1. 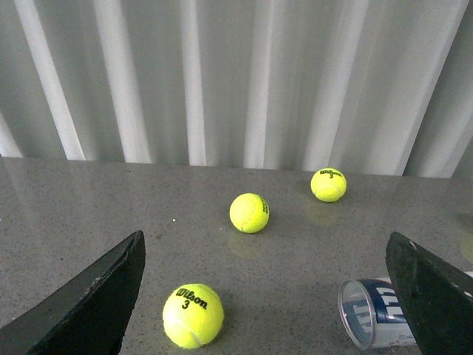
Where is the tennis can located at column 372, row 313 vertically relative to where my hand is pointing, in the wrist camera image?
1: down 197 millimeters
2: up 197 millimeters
1
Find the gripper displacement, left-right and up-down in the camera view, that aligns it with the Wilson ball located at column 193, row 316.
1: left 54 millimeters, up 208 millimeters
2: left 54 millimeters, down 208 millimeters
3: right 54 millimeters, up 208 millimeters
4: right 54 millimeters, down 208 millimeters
2
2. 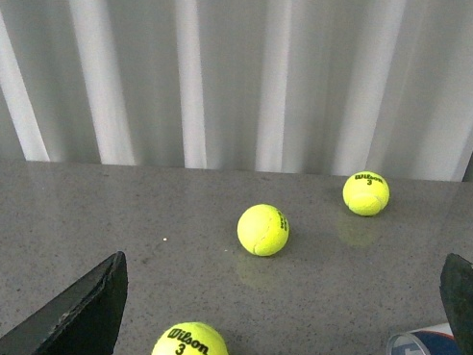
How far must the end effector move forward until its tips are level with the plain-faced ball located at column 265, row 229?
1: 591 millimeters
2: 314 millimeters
2
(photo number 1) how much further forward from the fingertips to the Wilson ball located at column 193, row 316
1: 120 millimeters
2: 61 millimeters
1
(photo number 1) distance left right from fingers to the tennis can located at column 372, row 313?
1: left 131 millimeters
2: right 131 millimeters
2
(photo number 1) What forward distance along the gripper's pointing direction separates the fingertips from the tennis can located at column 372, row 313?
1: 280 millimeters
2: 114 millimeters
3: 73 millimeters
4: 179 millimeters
2
